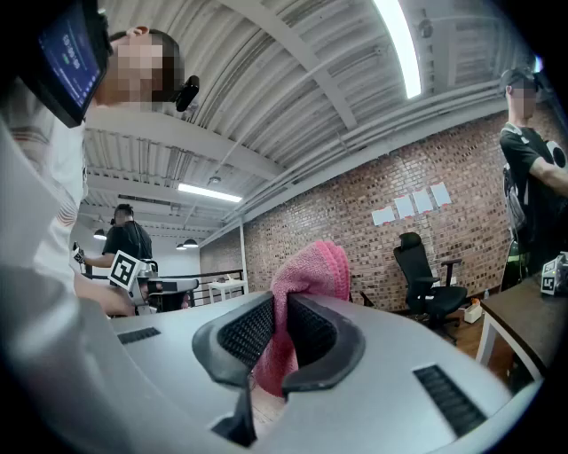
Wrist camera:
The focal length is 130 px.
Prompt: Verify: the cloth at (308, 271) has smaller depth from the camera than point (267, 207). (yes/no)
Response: yes

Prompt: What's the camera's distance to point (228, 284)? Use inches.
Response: 93.9

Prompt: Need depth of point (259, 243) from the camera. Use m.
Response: 3.494

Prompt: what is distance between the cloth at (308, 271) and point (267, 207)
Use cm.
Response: 337.9

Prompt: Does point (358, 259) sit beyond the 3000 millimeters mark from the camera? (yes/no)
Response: no

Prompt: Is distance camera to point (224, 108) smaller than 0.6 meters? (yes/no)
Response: no

